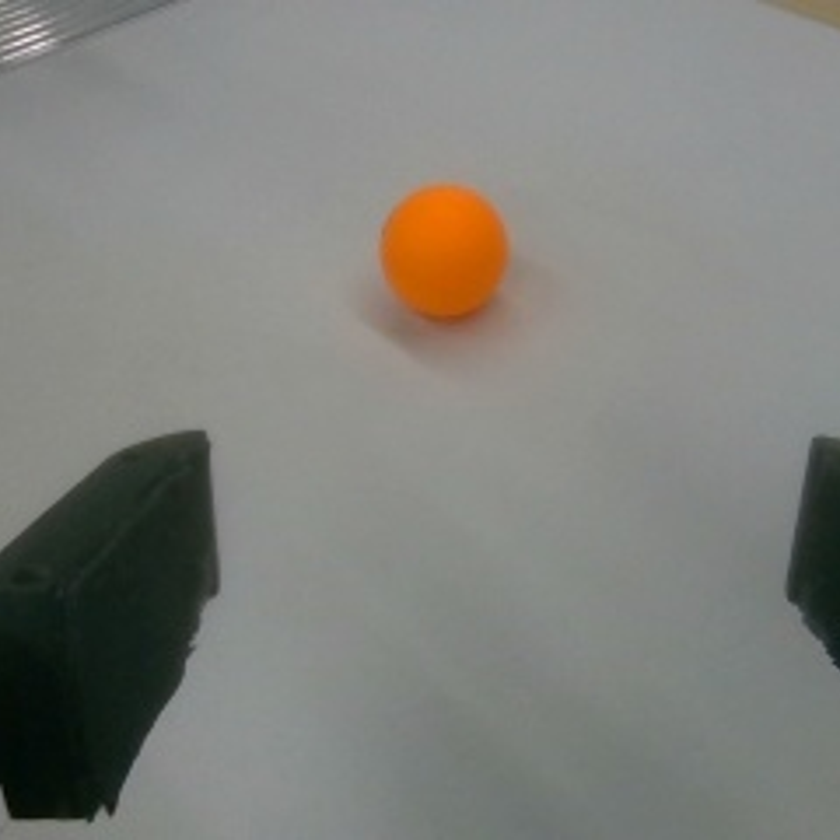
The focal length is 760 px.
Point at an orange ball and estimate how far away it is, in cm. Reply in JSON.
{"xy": [442, 232], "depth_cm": 22.7}
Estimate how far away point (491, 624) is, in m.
0.189
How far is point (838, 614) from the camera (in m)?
0.089
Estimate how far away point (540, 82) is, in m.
0.346
